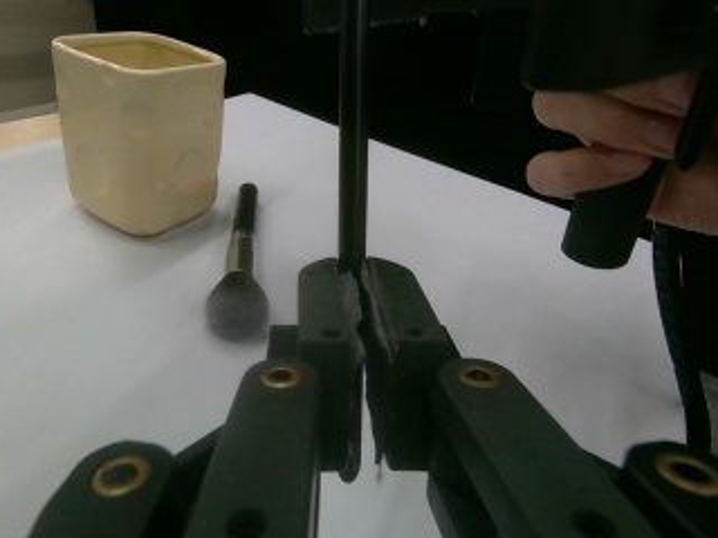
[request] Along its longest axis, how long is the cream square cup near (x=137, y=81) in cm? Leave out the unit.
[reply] 13.5
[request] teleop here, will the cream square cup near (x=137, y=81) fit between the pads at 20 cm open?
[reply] Yep.
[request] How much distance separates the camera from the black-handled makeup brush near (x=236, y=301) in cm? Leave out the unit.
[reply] 24.7
